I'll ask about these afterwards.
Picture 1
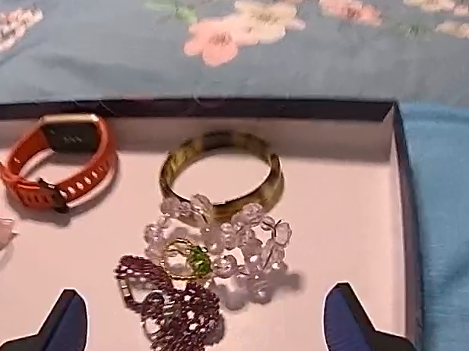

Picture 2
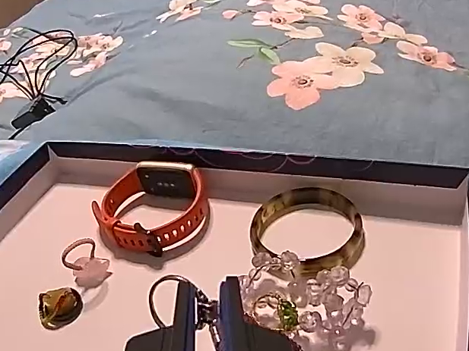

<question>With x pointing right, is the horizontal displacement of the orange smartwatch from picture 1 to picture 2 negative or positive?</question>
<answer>positive</answer>
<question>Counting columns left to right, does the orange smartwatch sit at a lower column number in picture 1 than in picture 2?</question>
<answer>yes</answer>
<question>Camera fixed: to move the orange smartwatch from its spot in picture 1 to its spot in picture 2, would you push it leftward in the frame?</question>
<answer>no</answer>
